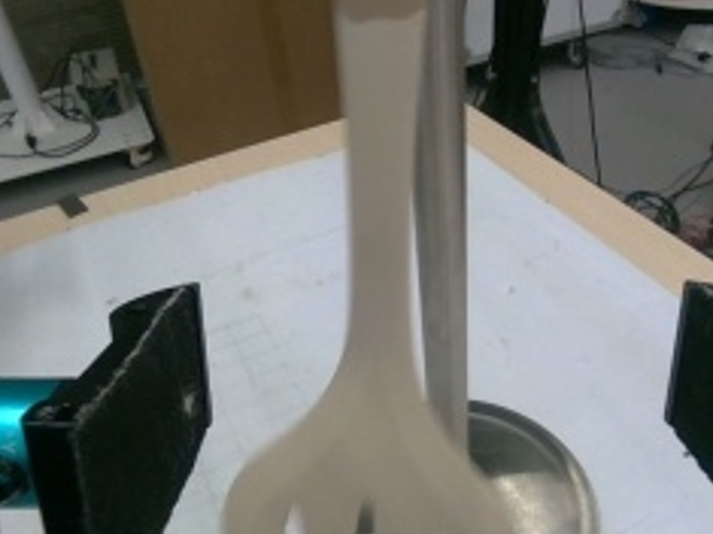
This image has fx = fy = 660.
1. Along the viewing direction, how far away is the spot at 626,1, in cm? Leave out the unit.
248.7
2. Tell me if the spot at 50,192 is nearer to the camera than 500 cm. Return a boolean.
True
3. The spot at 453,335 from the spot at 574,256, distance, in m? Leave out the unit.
0.273
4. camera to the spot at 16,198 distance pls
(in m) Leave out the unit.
2.104
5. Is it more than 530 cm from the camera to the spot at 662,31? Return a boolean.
False
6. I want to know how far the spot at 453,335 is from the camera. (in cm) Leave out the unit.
25.3
